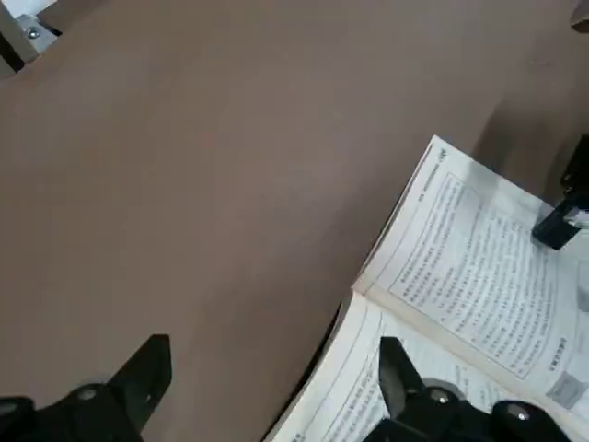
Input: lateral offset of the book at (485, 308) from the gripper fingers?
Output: Roughly 15.1 cm to the right.
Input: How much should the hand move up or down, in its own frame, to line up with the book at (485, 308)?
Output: It's 2.6 cm down in the gripper's frame.
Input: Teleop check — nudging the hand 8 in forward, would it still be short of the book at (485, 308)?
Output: nope
